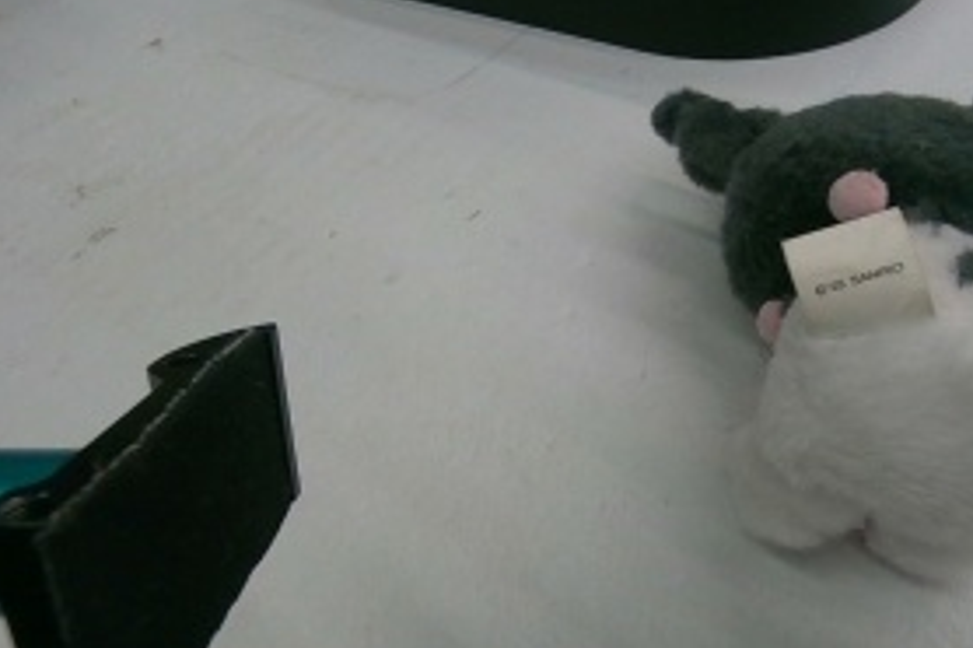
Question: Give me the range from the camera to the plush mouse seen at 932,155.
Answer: From the look of it, the plush mouse seen at 932,155 is 140mm from the camera.

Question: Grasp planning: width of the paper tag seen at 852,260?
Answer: The span of the paper tag seen at 852,260 from edge to edge is 17mm.

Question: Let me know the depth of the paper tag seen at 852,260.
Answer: In camera coordinates, the paper tag seen at 852,260 has a depth of 111mm.

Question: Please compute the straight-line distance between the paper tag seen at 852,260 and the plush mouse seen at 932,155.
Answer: A string stretched from the paper tag seen at 852,260 to the plush mouse seen at 932,155 would measure 45mm.

